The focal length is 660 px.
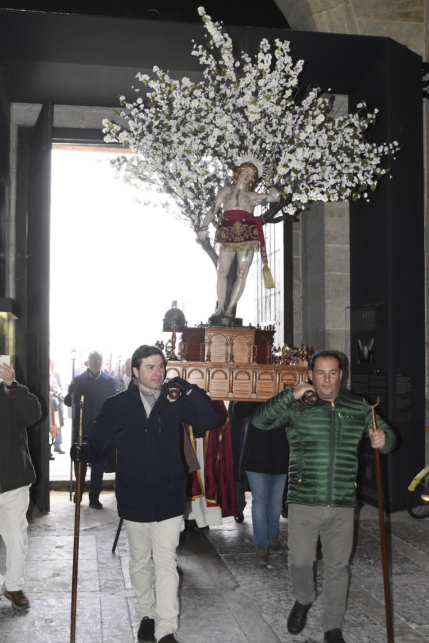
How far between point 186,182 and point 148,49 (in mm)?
2487

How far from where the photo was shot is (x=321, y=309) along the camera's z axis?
9.58m

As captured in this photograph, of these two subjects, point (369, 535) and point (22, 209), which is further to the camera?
point (22, 209)

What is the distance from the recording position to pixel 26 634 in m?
4.25

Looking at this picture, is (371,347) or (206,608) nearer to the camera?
(206,608)

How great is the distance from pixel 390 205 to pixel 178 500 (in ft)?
17.6

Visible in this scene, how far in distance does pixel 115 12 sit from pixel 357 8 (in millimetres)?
3365

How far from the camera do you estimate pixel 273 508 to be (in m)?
6.15

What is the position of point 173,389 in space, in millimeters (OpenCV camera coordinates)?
(-261, 428, 4182)

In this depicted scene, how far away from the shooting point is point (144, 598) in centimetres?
419

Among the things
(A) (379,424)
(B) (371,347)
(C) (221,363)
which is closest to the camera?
(A) (379,424)

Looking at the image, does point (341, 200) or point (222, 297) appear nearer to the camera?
point (222, 297)

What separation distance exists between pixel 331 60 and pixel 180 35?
78.5 inches

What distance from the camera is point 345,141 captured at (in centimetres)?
713

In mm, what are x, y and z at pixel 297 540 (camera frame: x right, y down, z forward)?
(538, 1414, 4246)

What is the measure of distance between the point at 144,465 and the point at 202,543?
9.28ft

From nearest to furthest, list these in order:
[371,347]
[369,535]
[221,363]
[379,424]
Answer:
[379,424] < [221,363] < [369,535] < [371,347]

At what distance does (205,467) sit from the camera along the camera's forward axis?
6.68 meters

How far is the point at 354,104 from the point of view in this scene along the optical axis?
30.3ft

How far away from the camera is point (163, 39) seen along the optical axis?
7.88 meters

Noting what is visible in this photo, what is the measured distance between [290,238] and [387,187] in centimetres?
241

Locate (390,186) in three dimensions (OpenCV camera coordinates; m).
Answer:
(2.15, -1.64, 8.22)

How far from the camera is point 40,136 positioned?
28.2ft
